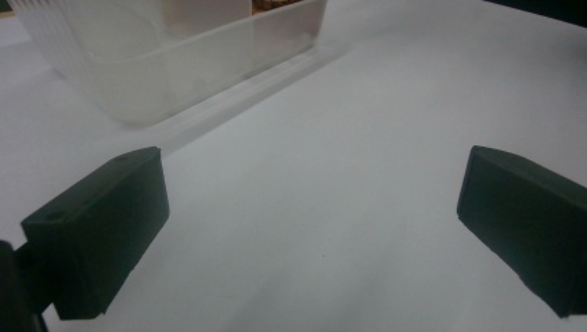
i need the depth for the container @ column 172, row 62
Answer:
about 18.7 cm
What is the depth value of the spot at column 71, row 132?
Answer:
about 19.4 cm
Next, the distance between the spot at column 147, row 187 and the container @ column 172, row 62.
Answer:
about 13.5 cm
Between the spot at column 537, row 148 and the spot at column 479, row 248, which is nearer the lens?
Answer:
the spot at column 479, row 248
